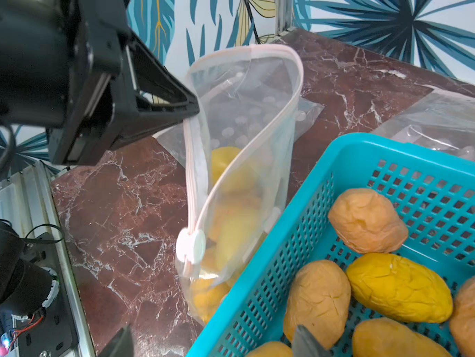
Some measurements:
Question: To keep clear of the yellow-green potato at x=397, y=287, which way should the gripper head, left or right, from the camera's view?
Answer: Left

Question: Would you agree or disagree with calling it a mistake to say the yellow-green potato is right of the gripper from the camera's view?
Answer: Disagree

Question: Pulling the basket at x=473, y=210 toward the side edge of the photo it's farthest from: right or left?
Answer: Left

